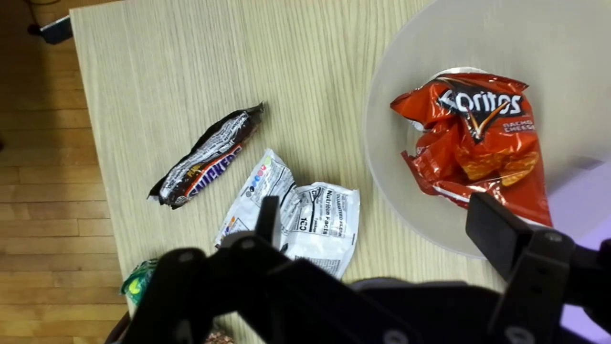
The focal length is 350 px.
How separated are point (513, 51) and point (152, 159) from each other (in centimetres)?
35.5

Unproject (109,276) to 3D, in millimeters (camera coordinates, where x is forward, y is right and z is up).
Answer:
(1097, -624, -328)

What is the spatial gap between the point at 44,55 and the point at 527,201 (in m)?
1.240

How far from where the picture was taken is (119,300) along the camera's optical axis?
43.90 inches

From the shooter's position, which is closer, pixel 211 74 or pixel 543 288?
pixel 543 288

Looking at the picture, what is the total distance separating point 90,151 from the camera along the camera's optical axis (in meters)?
1.033

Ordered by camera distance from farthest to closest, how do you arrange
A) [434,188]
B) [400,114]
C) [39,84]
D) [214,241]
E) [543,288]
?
[39,84] → [214,241] → [400,114] → [434,188] → [543,288]

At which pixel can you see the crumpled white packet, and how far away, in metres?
(325,229), 0.323 metres

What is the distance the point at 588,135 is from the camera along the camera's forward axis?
30.4 centimetres

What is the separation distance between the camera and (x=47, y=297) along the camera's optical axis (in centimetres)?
110.9

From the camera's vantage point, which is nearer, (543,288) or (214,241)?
(543,288)

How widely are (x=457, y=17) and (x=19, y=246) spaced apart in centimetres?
133.8

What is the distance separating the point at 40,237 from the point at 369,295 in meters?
1.304

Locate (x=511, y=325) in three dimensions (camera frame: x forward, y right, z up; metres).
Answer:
(0.073, 0.043, -0.032)

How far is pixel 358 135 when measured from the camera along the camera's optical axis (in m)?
0.341

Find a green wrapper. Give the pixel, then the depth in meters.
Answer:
(138, 282), 0.350 meters

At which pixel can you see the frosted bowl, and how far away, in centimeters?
(393,166), 29.3 centimeters

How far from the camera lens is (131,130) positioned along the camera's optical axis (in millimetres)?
355

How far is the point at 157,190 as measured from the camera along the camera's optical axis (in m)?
0.321

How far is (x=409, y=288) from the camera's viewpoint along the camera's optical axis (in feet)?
0.319
